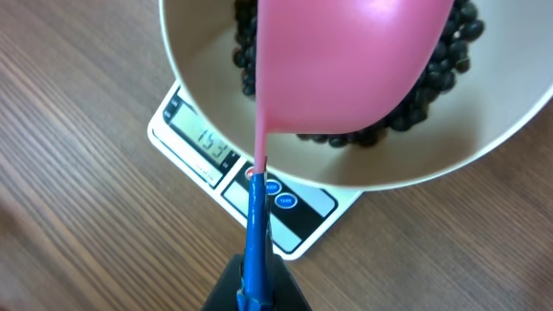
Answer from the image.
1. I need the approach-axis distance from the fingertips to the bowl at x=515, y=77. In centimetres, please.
5.9 centimetres
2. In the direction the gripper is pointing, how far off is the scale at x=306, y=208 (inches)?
4.3 inches
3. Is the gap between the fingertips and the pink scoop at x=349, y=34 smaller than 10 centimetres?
yes
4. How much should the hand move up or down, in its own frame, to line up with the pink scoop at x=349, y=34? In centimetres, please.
6.6 centimetres up
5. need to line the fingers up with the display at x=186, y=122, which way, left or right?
left
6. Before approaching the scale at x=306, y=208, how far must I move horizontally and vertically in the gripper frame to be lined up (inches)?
1.3 inches right / 2.0 inches down
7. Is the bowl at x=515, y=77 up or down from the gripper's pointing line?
up
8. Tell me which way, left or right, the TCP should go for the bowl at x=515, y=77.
right
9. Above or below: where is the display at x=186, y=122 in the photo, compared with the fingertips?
above
